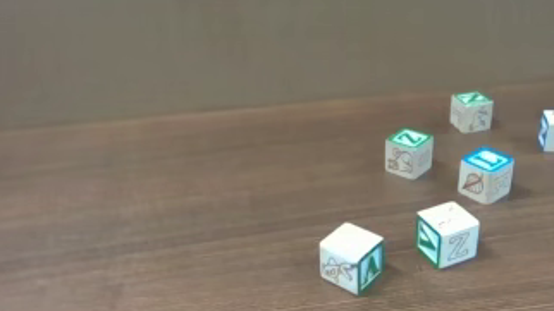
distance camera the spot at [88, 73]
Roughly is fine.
It's 600 mm away.
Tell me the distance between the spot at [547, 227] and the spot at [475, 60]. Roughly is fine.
Just about 280 mm.
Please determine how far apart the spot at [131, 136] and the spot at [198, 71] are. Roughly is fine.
My estimate is 99 mm.
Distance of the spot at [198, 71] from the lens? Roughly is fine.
Roughly 605 mm from the viewpoint.
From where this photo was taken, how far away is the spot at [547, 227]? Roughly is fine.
Its depth is about 388 mm.
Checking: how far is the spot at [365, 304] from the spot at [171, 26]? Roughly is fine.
I'd say 367 mm.
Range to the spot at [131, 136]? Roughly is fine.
I'd say 582 mm.
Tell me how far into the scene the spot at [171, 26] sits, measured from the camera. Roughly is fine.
582 mm.
